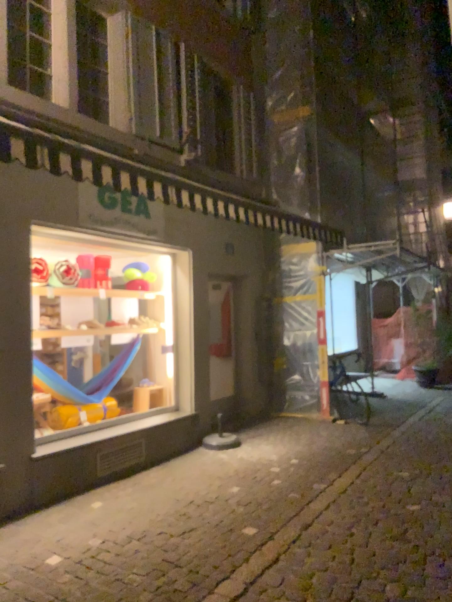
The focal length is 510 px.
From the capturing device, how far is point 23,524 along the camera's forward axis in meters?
3.88

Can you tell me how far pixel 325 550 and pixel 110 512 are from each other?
173 cm

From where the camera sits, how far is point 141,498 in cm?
438

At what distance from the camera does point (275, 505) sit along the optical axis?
13.7 ft

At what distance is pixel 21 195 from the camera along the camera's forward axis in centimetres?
435

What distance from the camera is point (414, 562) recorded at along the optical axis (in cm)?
322

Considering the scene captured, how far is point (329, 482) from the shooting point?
4.67 meters

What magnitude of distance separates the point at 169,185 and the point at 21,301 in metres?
1.60

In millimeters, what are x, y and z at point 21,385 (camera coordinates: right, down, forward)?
(-1702, 763, 4230)

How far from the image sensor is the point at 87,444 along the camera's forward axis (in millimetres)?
4703

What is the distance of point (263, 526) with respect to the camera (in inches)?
150

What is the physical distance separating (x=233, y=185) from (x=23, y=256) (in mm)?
1975

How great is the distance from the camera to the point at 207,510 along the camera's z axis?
4.10 metres

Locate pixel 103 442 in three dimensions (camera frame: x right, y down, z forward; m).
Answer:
(-1.16, 1.41, 4.84)

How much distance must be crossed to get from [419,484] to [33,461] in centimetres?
335

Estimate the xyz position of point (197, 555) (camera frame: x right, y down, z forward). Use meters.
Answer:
(-0.18, 1.74, 3.38)
